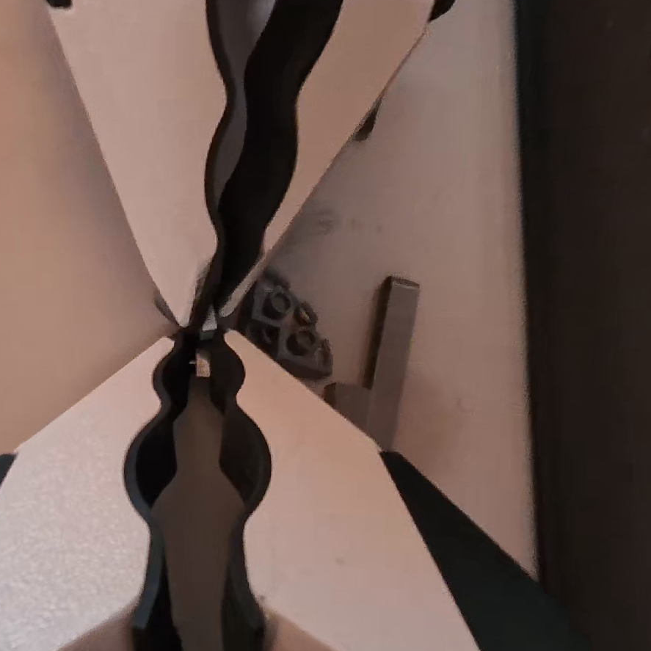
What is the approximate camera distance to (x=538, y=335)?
0.18 metres

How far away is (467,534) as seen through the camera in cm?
8.3

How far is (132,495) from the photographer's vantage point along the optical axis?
0.261 feet

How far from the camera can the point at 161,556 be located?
7.1 centimetres

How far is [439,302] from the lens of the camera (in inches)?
6.88

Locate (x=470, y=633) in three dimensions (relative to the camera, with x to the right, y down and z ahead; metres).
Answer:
(0.016, 0.036, 0.068)

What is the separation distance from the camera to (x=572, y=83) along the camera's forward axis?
0.18m

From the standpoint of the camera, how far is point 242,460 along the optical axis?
3.92 inches

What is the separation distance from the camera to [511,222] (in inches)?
7.35

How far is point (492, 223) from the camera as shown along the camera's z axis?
0.18 m
